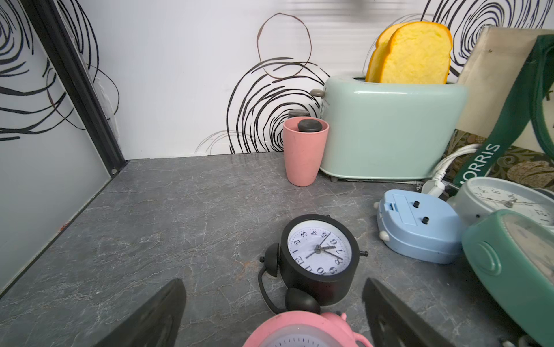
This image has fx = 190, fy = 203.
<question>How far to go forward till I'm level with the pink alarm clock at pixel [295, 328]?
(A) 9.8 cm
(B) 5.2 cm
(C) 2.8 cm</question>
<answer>C</answer>
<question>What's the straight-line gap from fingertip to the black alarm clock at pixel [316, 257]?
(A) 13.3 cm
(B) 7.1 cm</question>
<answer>A</answer>
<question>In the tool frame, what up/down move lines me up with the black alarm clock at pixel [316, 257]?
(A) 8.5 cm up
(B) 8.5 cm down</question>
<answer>B</answer>
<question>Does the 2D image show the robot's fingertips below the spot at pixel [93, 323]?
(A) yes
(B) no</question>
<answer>B</answer>
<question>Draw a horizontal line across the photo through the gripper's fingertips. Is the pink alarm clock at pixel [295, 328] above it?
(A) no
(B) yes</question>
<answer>A</answer>
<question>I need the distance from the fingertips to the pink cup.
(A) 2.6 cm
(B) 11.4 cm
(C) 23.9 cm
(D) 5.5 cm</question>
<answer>C</answer>
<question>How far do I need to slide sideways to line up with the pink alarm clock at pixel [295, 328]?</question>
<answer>1.7 cm right.</answer>
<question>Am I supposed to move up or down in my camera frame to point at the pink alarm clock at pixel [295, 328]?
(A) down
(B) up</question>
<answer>A</answer>
